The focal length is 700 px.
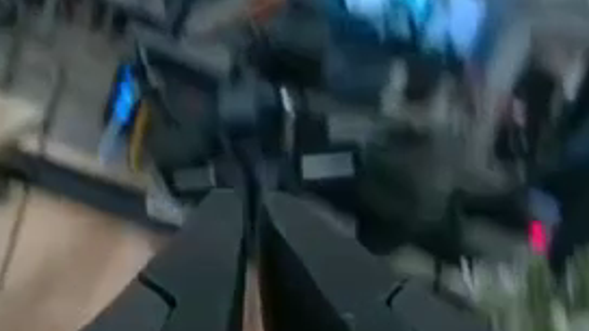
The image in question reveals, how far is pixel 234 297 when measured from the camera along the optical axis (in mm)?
74

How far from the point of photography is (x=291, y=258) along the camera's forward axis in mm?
85

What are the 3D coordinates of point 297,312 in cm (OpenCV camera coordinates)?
(0.0, 1.7, 8.4)

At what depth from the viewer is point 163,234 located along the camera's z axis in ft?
2.58

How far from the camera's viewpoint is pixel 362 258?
0.08m

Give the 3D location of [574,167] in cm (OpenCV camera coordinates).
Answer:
(34.1, -0.1, 93.1)

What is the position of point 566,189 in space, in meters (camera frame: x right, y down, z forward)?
(0.333, 0.026, 0.940)

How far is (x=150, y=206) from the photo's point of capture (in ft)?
2.71

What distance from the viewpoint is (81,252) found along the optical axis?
2.143 feet

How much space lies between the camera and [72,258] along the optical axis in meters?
0.63

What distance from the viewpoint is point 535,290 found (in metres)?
0.34

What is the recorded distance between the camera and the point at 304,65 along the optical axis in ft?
2.16
